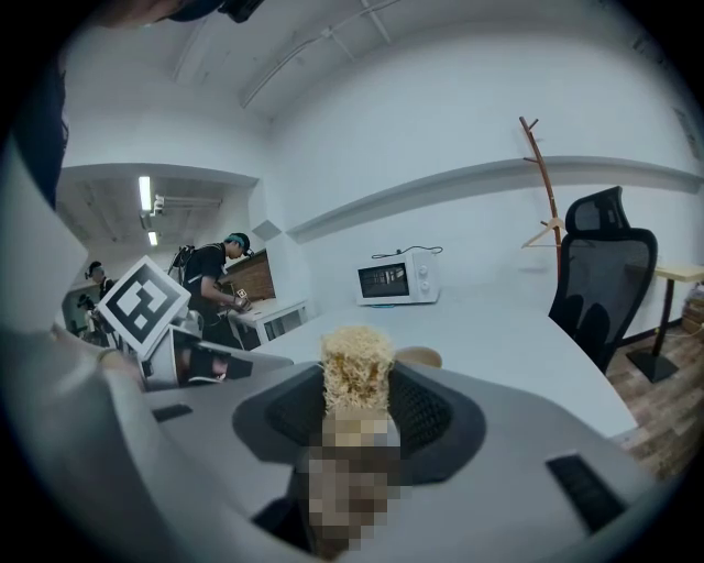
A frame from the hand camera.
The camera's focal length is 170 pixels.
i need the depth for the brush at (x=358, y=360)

Approx. 3.8 in.

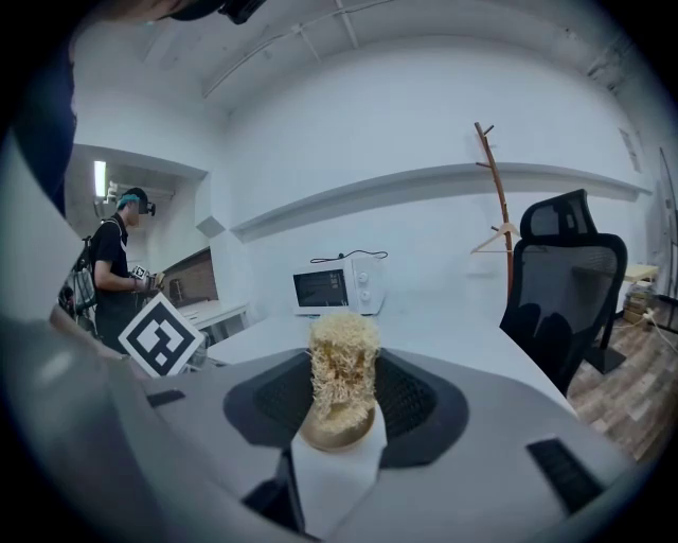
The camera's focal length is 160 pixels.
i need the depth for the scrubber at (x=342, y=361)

Approx. 3.7 in.

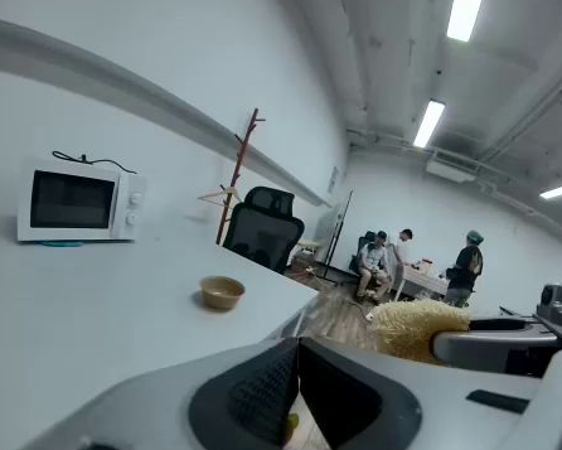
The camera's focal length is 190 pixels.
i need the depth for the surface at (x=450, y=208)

Approx. 127.7 in.

